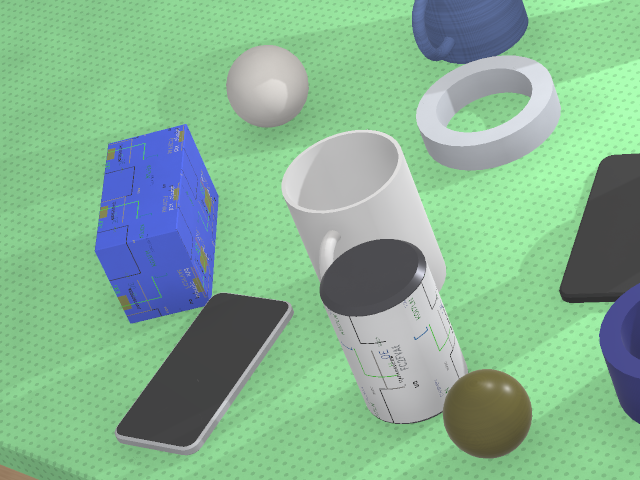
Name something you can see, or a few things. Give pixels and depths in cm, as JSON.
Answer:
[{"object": "ball", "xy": [267, 86], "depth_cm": 200.8}]

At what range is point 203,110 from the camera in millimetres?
2103

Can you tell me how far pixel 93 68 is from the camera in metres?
2.21

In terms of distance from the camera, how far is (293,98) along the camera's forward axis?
2018 mm

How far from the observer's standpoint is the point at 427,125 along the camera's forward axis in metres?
1.95

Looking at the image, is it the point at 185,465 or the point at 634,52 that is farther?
the point at 634,52

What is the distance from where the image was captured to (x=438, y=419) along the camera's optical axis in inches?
68.27

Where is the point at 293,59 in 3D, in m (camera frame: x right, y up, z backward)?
(-0.021, 0.142, -2.025)

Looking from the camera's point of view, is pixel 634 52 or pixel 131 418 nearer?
pixel 131 418

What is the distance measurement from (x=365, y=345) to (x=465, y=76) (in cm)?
35.9

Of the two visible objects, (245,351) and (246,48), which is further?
(246,48)

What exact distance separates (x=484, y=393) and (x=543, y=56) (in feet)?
1.43

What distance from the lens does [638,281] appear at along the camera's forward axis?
1763 millimetres

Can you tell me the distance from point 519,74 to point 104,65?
1.356 feet

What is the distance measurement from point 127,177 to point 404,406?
33.0 centimetres

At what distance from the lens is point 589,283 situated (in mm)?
1777

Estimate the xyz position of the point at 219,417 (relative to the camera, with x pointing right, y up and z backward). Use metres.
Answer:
(-0.071, -0.125, -1.801)

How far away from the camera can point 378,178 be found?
1.85 m
